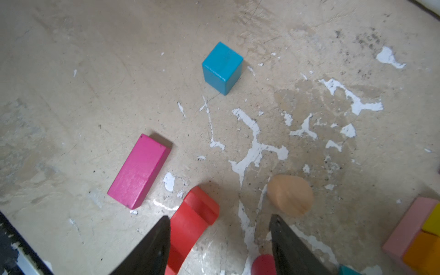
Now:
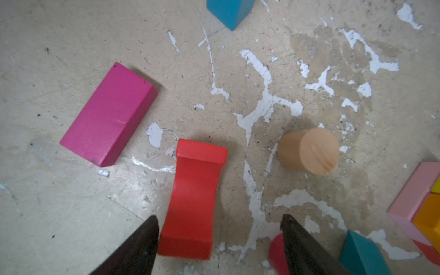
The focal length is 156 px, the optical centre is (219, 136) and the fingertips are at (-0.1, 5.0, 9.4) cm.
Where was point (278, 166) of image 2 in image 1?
[268, 204]
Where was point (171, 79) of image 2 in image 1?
[180, 138]
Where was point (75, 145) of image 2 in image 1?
[116, 194]
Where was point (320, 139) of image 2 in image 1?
[294, 186]
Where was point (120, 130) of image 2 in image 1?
[145, 182]
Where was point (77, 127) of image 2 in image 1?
[118, 181]
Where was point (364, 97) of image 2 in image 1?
[348, 138]
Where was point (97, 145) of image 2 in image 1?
[130, 194]
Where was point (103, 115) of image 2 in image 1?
[134, 172]
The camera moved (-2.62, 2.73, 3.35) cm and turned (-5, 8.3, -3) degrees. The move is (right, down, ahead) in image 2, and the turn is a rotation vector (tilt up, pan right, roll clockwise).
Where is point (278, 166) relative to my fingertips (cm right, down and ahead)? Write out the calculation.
In image 1: (268, 204)
Lens distortion: small
Without the rotation = (268, 204) rotated by (5, -8.3, 3) degrees = (240, 188)
Disparity in x = 240 - 278 = -38 px
Pixels from centre = 240 - 219 = 21 px
Depth = (focal length · move right - pixels from centre · move ahead) / disparity = (156 · (-2.62) - 21 · 3.35) / (-38) = (-408.72 - 70.35) / (-38) = -479.07 / (-38) = 12.6 cm
Right of the camera = (x - centre x) · depth / focal length = (278 - 219) · 12.6 / 156 = 4.8 cm
Down from the camera = (y - centre y) · depth / focal length = (166 - 136) · 12.6 / 156 = 2.4 cm
From the fingertips = (right, down, depth) - fingertips = (4.8, 2.4, 12.6) - (-0.1, 5.0, 9.4) = (4.9, -2.6, 3.2) cm
Between the fingers? no
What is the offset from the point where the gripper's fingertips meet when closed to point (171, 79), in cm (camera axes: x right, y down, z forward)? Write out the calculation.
In image 1: (180, 138)
Lens distortion: small
Without the rotation = (180, 138) rotated by (5, -8.3, 3) degrees = (155, 121)
Disparity in y = 121 - 79 = 42 px
Pixels from centre = 121 - 136 = -15 px
Depth = (focal length · move down - pixels from centre · move ahead) / disparity = (156 · 2.73 - (-15) · 3.35) / 42 = (425.88 - (-50.25)) / 42 = 476.13 / 42 = 11.3 cm
Right of the camera ≈ -3.5 cm
Down from the camera ≈ -3.9 cm
From the fingertips = (right, down, depth) - fingertips = (-3.5, -3.9, 11.3) - (-0.1, 5.0, 9.4) = (-3.4, -8.9, 1.9) cm
Between the fingers? no
